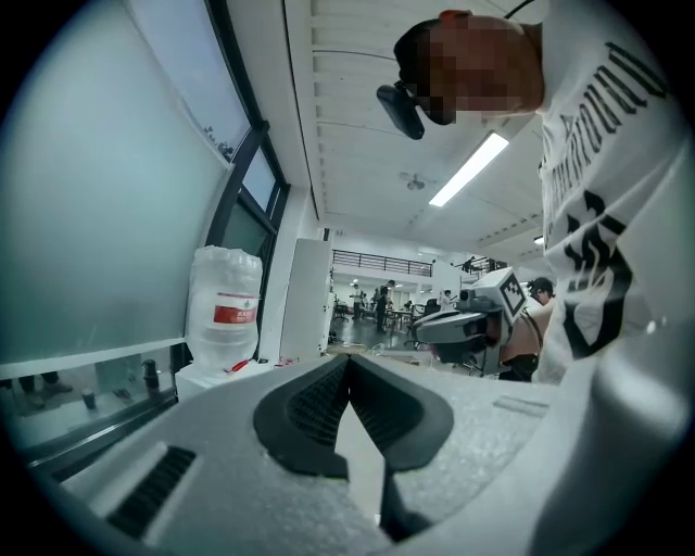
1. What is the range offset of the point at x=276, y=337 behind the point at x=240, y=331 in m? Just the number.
1.27
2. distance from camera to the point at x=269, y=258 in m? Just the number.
1.94
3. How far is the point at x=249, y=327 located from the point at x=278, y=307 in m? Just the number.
1.36
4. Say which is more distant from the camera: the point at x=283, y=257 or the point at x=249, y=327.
point at x=283, y=257
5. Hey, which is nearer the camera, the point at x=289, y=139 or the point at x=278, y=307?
point at x=289, y=139
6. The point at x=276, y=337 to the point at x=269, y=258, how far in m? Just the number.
0.96
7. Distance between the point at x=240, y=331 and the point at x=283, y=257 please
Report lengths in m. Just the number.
1.53
